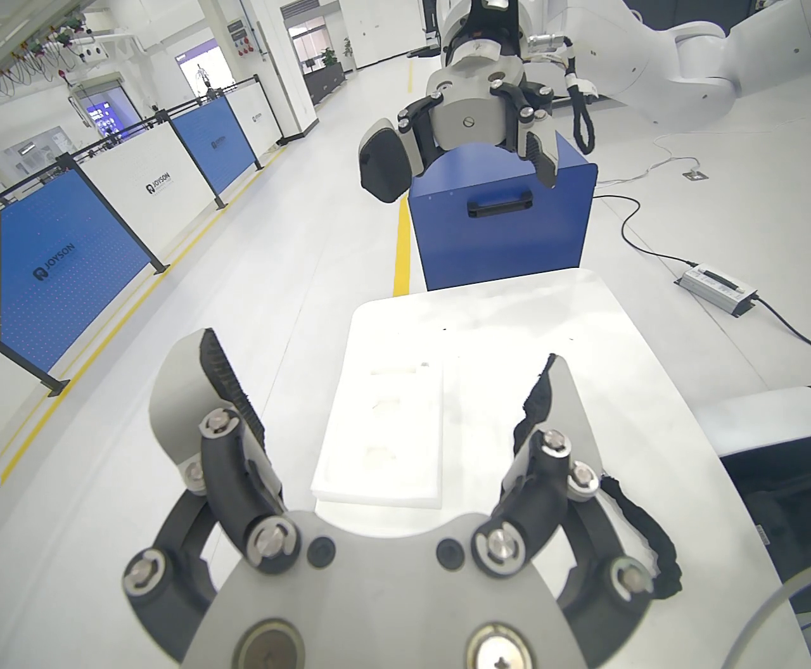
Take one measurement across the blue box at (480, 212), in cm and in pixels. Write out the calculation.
Physical size ≈ 40.1 cm
Edges: (413, 223), (592, 194)
Size in pixels = √((592 − 413)² + (223 − 194)²) = 181 px
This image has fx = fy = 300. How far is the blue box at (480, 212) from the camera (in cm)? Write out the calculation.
Distance = focal length × physical size ÷ size in pixels = 300 × 40.1 ÷ 181 = 66.5 cm
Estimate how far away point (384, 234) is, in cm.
231.8
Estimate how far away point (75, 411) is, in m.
1.847
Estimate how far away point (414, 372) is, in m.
0.586
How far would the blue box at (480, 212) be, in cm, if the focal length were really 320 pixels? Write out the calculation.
Distance = focal length × physical size ÷ size in pixels = 320 × 40.1 ÷ 181 = 70.9 cm
